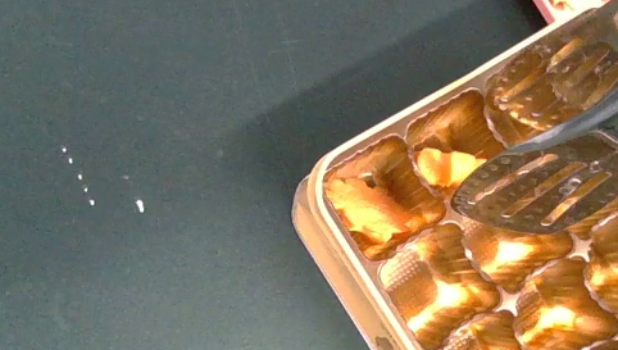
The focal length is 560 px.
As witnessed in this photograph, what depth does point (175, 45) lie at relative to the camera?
10.88 inches

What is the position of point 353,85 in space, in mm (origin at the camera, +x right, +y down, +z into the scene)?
(23, -45, 288)

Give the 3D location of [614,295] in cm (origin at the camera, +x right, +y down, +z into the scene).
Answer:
(15.3, 6.0, 26.3)

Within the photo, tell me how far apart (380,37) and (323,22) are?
1.20 inches

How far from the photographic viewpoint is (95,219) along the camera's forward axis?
254 mm

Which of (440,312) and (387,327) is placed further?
(440,312)

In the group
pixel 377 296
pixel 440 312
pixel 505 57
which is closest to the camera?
pixel 377 296

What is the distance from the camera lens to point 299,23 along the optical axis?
290 mm

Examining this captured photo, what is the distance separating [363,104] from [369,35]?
3.8 cm

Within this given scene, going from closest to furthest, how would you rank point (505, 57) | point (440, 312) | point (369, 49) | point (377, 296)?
point (377, 296) → point (505, 57) → point (440, 312) → point (369, 49)

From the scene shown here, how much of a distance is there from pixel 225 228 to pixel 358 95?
0.095 m

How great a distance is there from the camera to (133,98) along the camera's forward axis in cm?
26.8

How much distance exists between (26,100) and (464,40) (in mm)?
219

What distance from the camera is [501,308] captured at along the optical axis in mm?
222

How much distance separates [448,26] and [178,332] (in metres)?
0.209

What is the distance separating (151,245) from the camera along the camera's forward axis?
25.6cm

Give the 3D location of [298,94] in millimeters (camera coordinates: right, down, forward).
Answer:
(-5, -40, 282)

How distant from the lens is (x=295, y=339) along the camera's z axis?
0.258 m

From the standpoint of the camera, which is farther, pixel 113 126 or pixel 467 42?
pixel 467 42

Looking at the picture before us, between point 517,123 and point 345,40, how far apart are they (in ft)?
0.323

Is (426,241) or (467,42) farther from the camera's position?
(467,42)

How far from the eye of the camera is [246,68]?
11.04 inches

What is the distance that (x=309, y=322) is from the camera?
0.261m
